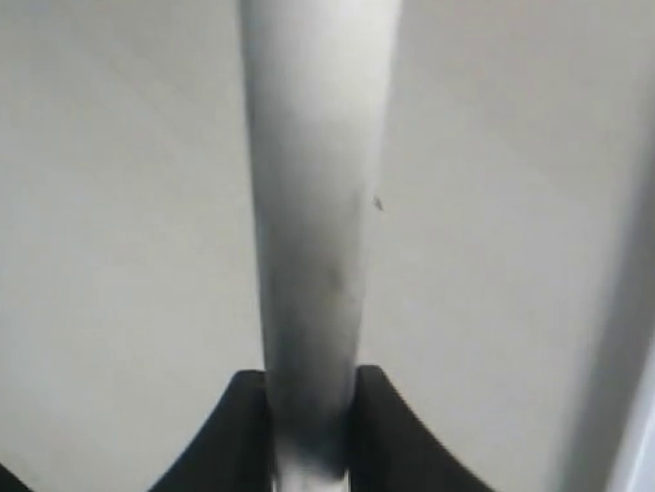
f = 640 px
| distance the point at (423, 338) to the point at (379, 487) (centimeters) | 14 |
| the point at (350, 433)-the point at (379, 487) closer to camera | point at (379, 487) |
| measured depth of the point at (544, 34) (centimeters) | 18 |
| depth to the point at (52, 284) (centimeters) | 25 |
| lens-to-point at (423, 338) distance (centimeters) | 22 |
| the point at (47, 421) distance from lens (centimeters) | 27 |
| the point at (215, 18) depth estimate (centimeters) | 21 |
